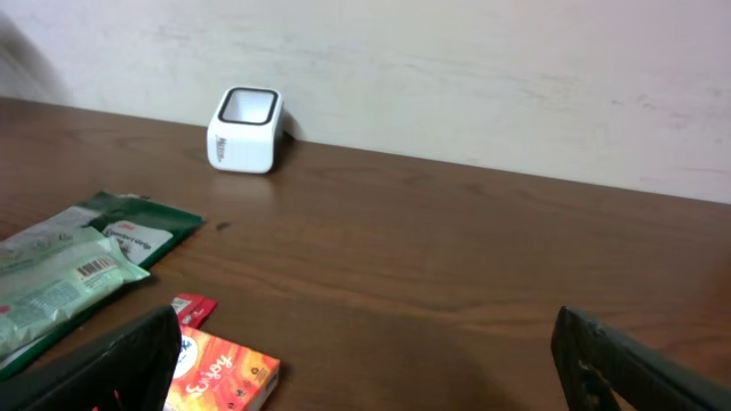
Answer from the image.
To place a caption next to the barcode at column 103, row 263 inside the gap between the barcode and the gripper, should it sit to the right or left of the barcode?
right
Gust hitting the barcode on its centre-facing side: would it move left or right in the photo?
left
